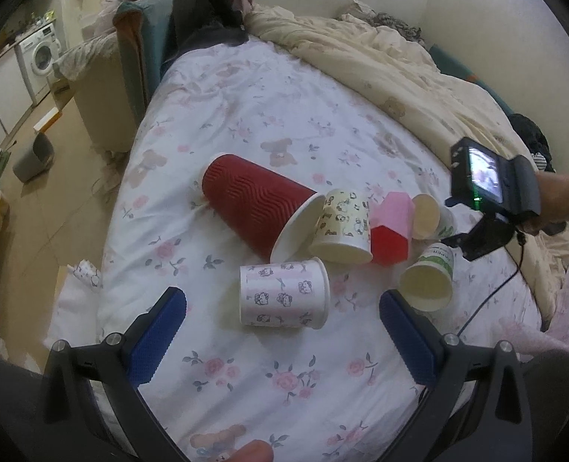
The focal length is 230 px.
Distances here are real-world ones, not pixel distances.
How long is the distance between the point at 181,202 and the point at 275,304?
6.53 inches

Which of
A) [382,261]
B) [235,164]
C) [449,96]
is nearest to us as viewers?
[235,164]

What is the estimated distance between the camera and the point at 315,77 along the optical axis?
19.88 inches

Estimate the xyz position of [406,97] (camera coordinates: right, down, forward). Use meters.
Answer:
(0.303, -0.325, 0.436)

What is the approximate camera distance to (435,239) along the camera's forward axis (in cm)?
29.6

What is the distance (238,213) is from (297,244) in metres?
0.075

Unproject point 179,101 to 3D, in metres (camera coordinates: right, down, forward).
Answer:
(-0.191, -0.235, 0.336)

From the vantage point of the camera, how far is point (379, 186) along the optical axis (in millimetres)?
361

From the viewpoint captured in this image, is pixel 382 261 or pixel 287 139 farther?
pixel 287 139

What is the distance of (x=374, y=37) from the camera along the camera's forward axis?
803 mm

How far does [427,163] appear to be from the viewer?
41.3 centimetres

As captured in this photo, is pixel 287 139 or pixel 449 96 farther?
pixel 449 96

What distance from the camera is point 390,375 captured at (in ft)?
0.682

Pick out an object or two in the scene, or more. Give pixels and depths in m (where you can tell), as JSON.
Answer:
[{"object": "pink kitten-print cup", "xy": [284, 292], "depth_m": 0.179}, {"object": "floral bed sheet", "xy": [265, 112], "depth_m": 0.381}, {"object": "cartoon-print cup", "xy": [342, 226], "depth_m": 0.226}, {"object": "red ribbed cup", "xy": [254, 206], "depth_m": 0.210}, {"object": "grey bin", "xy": [33, 158]}, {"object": "washing machine", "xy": [40, 59]}]

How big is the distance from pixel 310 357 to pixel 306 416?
66 mm

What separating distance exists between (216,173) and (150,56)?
35.6 centimetres

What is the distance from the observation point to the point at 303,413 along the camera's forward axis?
17.2cm

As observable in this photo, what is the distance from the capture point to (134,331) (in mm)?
69
